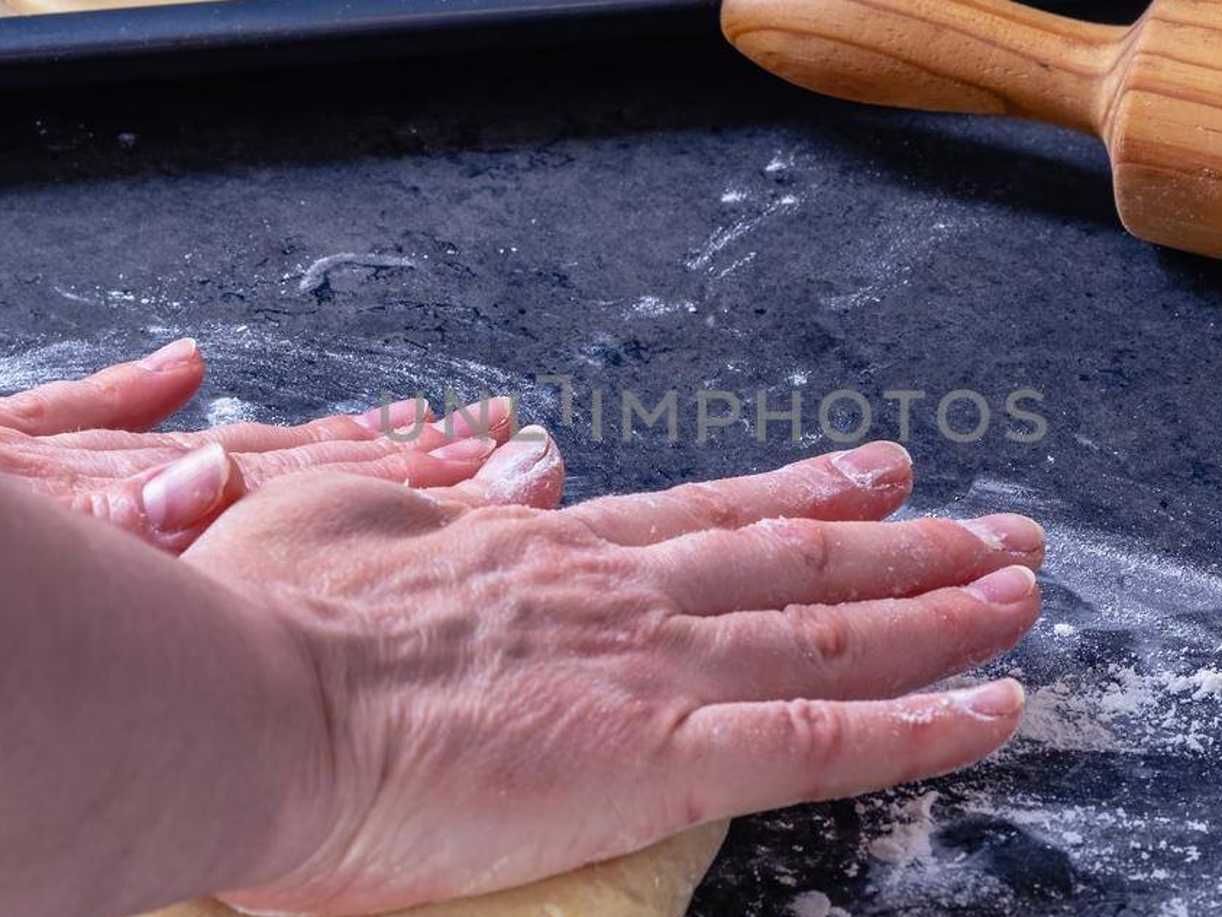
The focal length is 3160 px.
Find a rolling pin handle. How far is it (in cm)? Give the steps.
Pixel: (912, 42)
Edges: (727, 0), (1108, 80)
Size in the image = √((1108 − 727)² + (80 − 0)²) = 389 px
True size ≈ 11.2 cm
Depth = focal length × true size ÷ size in the image = 3160 × 11.2 ÷ 389 = 91.0 cm
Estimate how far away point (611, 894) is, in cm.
66.8
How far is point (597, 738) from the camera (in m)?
0.654
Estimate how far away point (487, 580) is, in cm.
67.1
